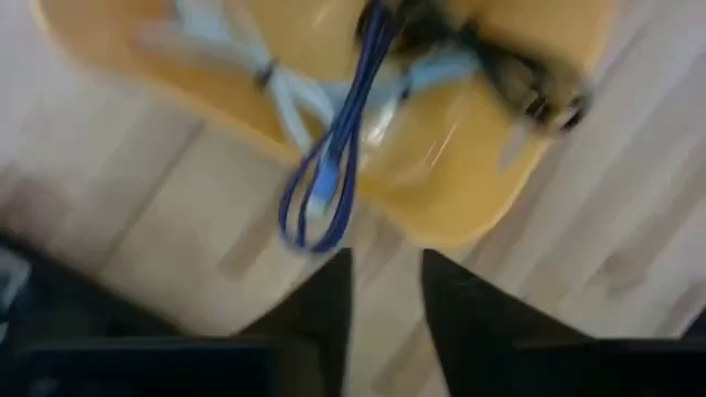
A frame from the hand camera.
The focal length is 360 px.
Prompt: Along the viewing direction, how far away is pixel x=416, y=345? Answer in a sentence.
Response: The distance between the lens and pixel x=416, y=345 is 25.6 cm.

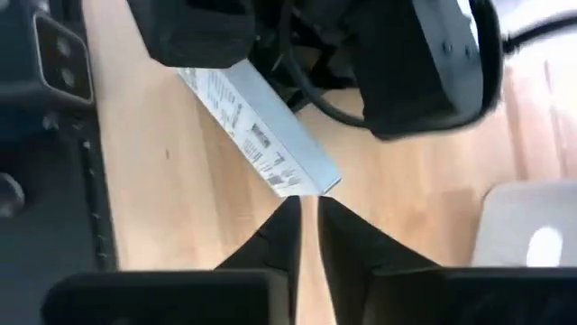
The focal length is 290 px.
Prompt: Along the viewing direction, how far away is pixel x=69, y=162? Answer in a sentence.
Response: The distance between the lens and pixel x=69, y=162 is 19.1 cm.

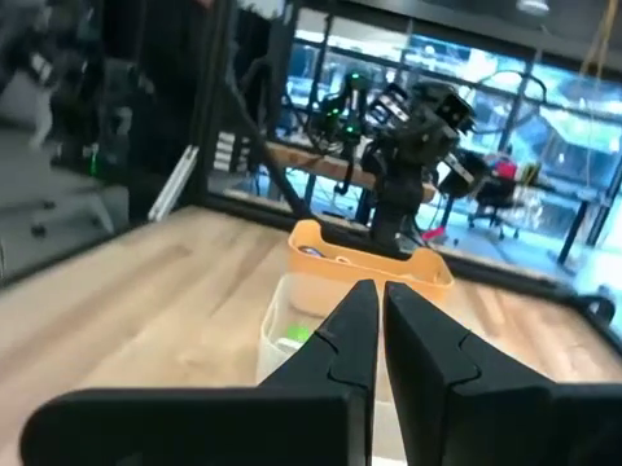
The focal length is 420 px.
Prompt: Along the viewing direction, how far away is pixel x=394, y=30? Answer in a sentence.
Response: The distance between the lens and pixel x=394, y=30 is 356.3 cm.

